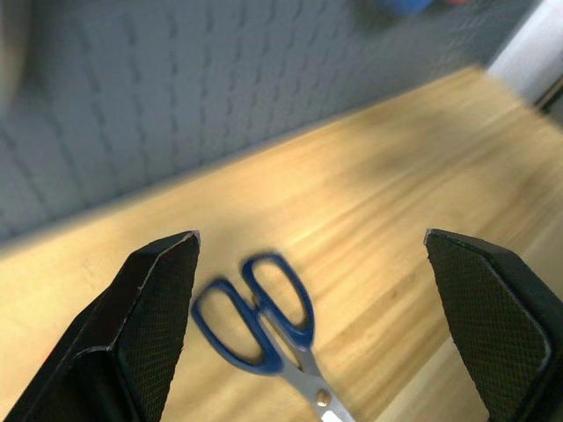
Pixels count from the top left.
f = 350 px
Comparing the spot at (41, 70) and the spot at (391, 37), the smaller distance from the camera belongs to the spot at (41, 70).
Given the spot at (220, 409) and the spot at (427, 75), the farther one from the lens is the spot at (427, 75).
From the viewpoint of this photo, the spot at (427, 160) is 0.37 metres away.
distance from the spot at (188, 15) to the spot at (41, 70) is roughly 0.09 metres
From the viewpoint of this photo, the spot at (127, 18) is 0.19 metres away.
